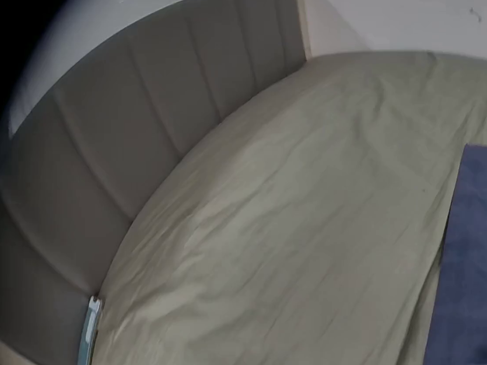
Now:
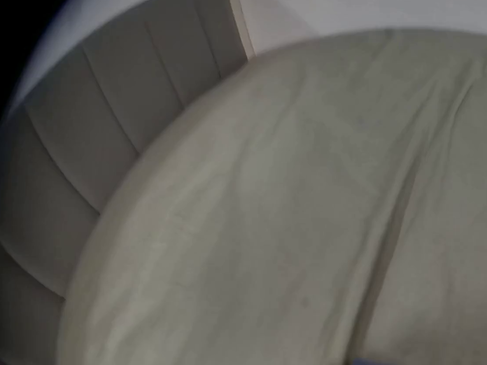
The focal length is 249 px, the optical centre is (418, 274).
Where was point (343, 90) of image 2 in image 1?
[414, 98]
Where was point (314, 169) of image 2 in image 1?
[413, 139]
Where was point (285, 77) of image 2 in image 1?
[362, 81]
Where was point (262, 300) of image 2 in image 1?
[397, 188]
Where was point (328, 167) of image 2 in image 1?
[421, 139]
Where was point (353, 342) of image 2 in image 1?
[450, 205]
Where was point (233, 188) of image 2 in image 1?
[358, 141]
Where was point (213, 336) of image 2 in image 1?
[364, 202]
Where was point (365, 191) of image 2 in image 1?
[445, 152]
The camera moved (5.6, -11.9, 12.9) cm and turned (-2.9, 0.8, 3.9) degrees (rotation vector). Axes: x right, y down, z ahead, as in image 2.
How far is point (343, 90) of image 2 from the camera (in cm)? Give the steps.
Same point in image 1: (414, 98)
Lens distortion: too large to triangulate
Estimated depth ≈ 23.6 cm
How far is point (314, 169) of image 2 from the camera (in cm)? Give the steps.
Same point in image 1: (413, 139)
Lens distortion: too large to triangulate
Estimated depth ≈ 16.9 cm
